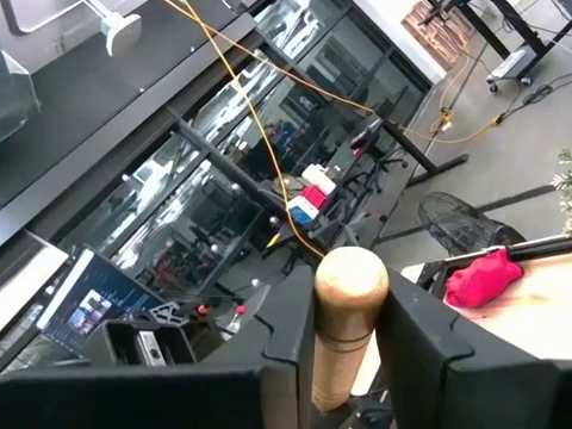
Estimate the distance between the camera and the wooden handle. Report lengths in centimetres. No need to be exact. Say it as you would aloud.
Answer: Nine centimetres.
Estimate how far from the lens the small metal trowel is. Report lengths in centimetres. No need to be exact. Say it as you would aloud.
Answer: Not found.
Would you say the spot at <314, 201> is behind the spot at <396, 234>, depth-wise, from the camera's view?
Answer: No.
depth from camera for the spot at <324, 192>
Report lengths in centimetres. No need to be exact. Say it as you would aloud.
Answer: Two hundred sixty-one centimetres.
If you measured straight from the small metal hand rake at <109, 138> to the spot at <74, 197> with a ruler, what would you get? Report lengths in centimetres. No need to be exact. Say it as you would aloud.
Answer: Not in view.
